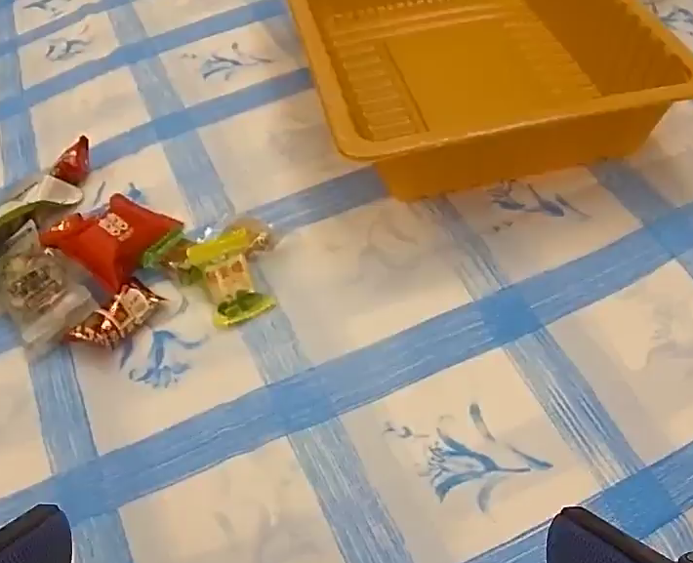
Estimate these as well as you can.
[request] Find the depth of the surface at 148,500. [centimetres]
[reply] 31.1 cm
[request] Tell me the distance between the camera and the surface at 245,100. [centimetres]
[reply] 49.2 cm
[request] How far off is the surface at 486,328 from whoever took this picture, in centimetres?
[reply] 35.2 cm
[request] How far off is the surface at 206,280 from whoever took this picture, in centimetres?
[reply] 37.5 cm
[request] depth from camera for the surface at 11,426
[centimetres]
[reply] 34.2 cm
[request] How much is the distance from the surface at 148,500 to the surface at 474,338, in centimetres?
[reply] 17.1 cm
